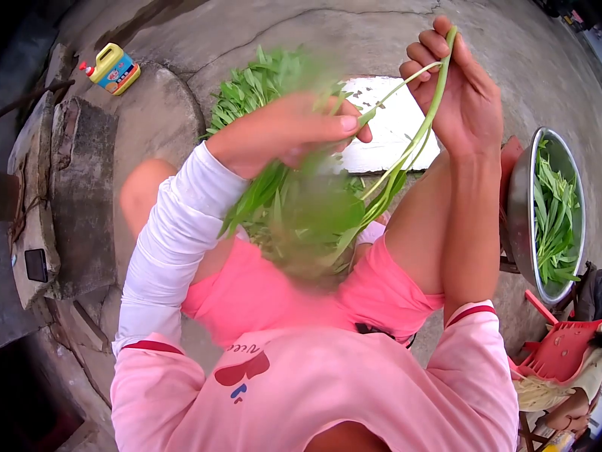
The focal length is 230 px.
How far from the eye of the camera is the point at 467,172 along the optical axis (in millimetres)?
174

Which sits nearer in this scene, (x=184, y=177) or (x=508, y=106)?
(x=184, y=177)

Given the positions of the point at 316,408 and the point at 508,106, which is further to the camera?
the point at 508,106

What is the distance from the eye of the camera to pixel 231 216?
0.22 m

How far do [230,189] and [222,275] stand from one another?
0.503ft

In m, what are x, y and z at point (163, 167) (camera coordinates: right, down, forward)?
(-0.182, -0.076, 0.257)

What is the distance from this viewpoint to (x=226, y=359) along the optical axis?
0.25 meters

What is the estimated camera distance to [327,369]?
0.22 metres

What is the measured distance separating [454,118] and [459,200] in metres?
0.09

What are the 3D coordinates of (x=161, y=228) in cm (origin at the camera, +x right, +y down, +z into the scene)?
(-13.0, 0.2, 18.7)

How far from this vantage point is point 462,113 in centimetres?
14.5

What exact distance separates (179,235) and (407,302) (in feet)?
1.09

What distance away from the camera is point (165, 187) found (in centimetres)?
17.9

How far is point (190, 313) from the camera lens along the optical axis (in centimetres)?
30.4

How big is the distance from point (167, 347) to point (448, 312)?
13.95 inches

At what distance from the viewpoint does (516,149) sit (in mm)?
346

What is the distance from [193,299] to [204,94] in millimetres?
646

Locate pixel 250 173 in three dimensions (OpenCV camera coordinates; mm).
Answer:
(-46, -48, 203)

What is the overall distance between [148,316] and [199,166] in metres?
0.16

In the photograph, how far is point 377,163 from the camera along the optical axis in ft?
1.99
